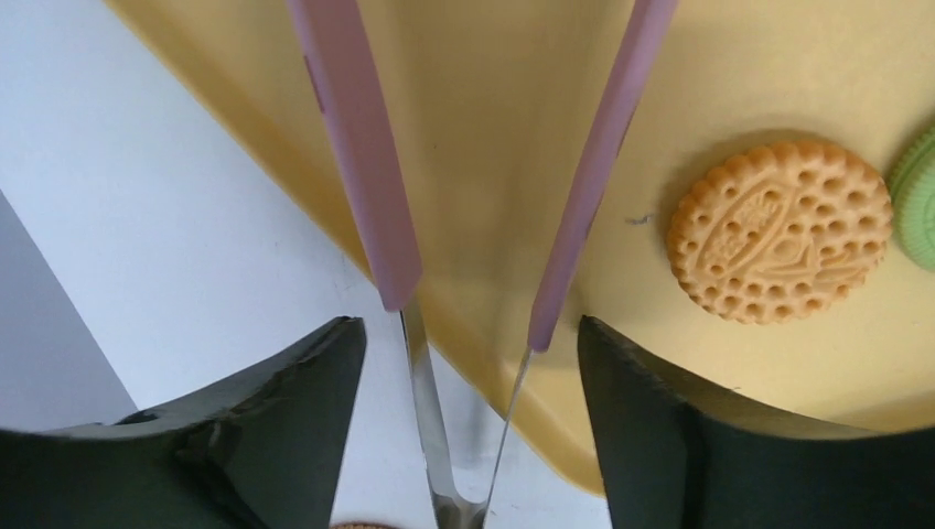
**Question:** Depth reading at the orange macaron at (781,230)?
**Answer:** 0.113 m.

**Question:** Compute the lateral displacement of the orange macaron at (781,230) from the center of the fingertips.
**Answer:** Right 0.075 m.

